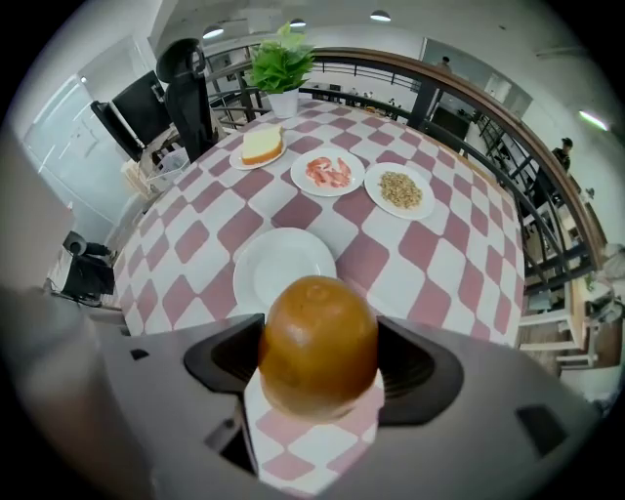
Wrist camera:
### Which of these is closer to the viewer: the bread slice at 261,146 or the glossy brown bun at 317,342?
glossy brown bun

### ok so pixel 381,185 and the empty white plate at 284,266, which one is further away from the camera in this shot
pixel 381,185

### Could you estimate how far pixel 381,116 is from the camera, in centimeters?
41.7

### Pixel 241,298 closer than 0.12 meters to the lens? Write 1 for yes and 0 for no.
0

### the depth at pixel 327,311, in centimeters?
6.5

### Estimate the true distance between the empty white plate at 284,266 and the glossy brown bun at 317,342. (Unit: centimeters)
16.8

